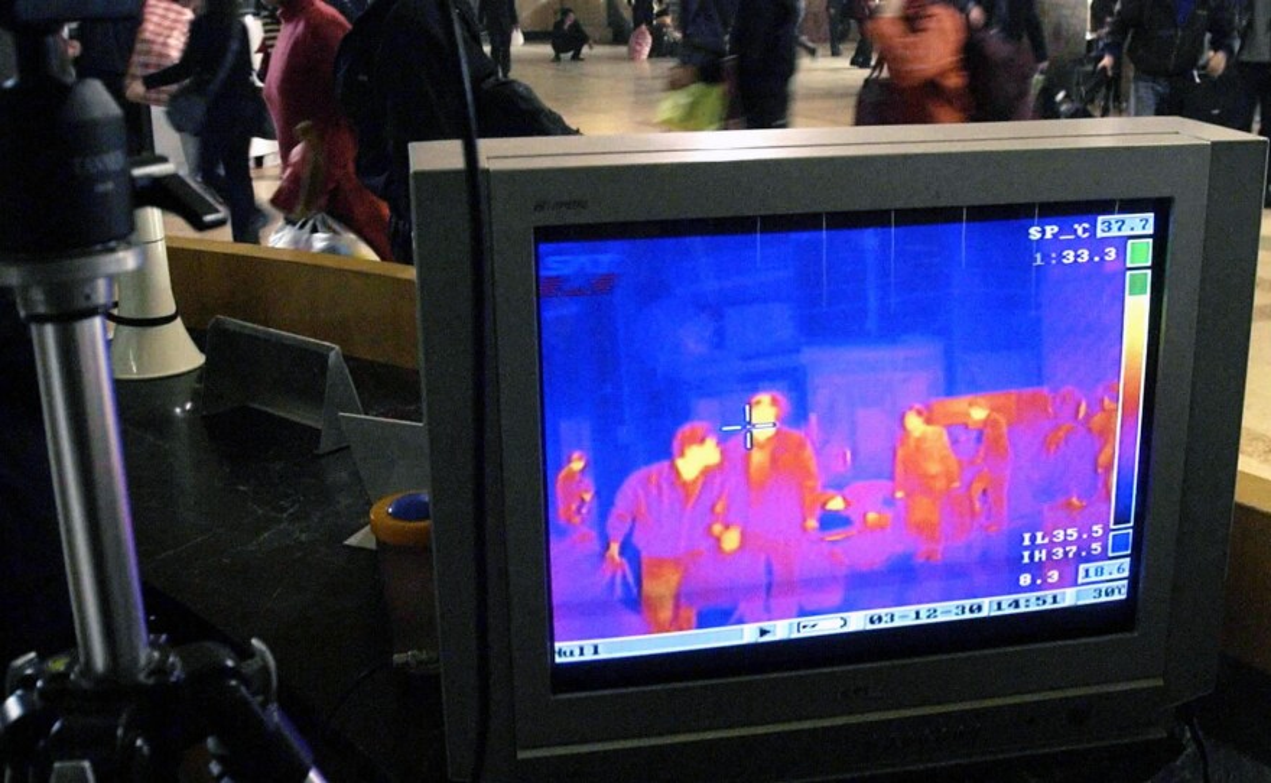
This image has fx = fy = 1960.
the television screen near (842, 431) z-depth ... 1.25 m.
the television screen near (842, 431)_width ... 0.39 m.
